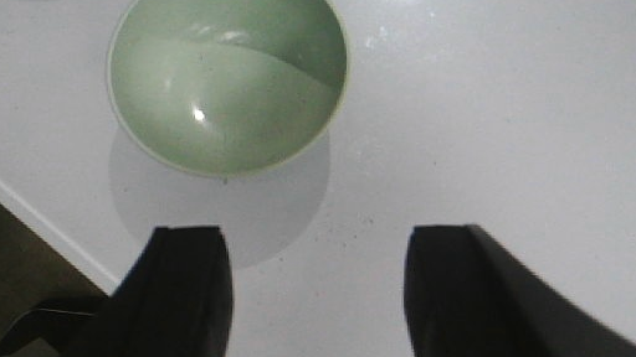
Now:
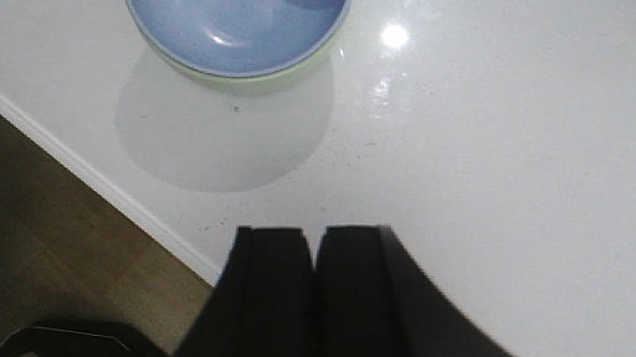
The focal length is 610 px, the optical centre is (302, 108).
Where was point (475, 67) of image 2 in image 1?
[482, 133]
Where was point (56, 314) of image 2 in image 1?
[63, 291]
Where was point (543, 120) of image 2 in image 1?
[553, 195]
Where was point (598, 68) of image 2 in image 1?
[615, 135]
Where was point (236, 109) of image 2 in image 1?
[226, 179]
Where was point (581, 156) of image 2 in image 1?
[592, 237]
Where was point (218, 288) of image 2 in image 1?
on the gripper
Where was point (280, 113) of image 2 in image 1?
[272, 184]
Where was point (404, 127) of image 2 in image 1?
[404, 201]
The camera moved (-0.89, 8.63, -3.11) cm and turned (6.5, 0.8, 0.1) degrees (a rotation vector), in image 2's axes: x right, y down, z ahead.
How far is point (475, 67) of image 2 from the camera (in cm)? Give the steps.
In image 1: (482, 133)
Lens distortion: small
Corrected for the turn = (482, 133) rotated by (-6.5, -0.8, -0.1) degrees = (475, 202)
Shift in y = 202 − 67 = 135 px
Pixels from centre = 202 − 108 = 94 px
Depth = (focal length × move down − pixels from centre × move ahead) ÷ shift = (610 × 8.63 − 94 × (-3.11)) ÷ 135 = (5264.3 − (-292.34)) ÷ 135 = 5556.64 ÷ 135 = 41.2 cm
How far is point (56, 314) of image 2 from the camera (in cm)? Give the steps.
In image 1: (63, 291)
Lens distortion: small
Corrected for the turn = (63, 291) rotated by (-6.5, -0.8, -0.1) degrees = (43, 371)
Shift in y = 371 − 314 = 57 px
Pixels from centre = 371 − 108 = 263 px
Depth = (focal length × move down − pixels from centre × move ahead) ÷ shift = (610 × 8.63 − 263 × (-3.11)) ÷ 57 = (5264.3 − (-817.93)) ÷ 57 = 6082.23 ÷ 57 = 106.7 cm
